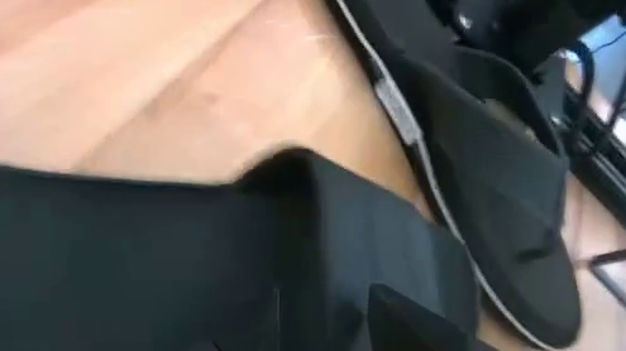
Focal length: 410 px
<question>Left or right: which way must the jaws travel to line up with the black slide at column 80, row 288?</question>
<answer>That's left.</answer>
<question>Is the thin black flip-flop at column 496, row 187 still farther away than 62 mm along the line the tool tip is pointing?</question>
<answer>Yes.</answer>
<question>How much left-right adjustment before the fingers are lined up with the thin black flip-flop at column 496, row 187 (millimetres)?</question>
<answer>It's 94 mm to the right.</answer>
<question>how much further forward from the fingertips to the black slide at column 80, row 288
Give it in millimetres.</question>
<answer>13 mm ahead.</answer>
